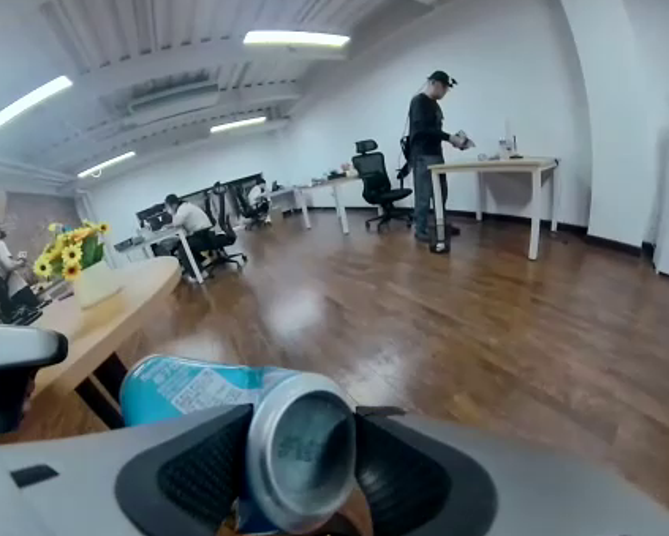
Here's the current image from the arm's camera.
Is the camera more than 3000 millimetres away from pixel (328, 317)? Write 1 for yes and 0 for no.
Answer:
0
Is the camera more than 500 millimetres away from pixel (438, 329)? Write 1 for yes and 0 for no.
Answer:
1
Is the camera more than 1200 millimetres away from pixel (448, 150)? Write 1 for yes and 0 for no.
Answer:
1
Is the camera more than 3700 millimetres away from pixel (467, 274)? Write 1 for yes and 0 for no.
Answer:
0
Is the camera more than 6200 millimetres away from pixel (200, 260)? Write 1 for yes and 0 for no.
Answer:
0
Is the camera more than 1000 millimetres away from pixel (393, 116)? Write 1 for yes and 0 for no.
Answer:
1
